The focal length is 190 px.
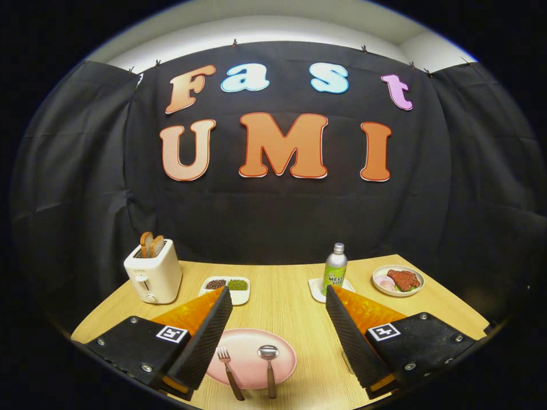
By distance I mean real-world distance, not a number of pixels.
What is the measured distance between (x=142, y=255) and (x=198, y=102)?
73.7 centimetres

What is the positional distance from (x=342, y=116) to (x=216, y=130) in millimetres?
519

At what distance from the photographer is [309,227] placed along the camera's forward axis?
0.760 metres

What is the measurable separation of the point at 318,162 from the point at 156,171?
743 millimetres

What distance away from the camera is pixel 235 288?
49.9 cm

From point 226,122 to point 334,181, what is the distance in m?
0.524

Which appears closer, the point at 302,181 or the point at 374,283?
the point at 374,283

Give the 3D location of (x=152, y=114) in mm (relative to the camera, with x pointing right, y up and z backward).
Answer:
(-619, 540, -692)

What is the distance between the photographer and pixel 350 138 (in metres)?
0.670

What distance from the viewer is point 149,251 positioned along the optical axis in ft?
1.395

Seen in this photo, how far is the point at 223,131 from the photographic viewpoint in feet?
2.277

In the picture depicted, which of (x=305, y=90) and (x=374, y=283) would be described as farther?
(x=305, y=90)

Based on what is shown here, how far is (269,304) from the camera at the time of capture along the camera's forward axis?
1.464 ft

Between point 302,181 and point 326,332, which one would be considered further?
point 302,181

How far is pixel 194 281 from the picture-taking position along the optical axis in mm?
546

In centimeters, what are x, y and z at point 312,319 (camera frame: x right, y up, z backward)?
(9.6, -32.5, -37.5)

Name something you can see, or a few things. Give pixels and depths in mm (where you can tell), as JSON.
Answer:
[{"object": "fork", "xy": [225, 359]}, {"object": "spoon", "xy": [269, 364]}, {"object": "pink plate", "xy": [246, 341], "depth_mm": 290}]

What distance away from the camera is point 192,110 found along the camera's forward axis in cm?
68.0
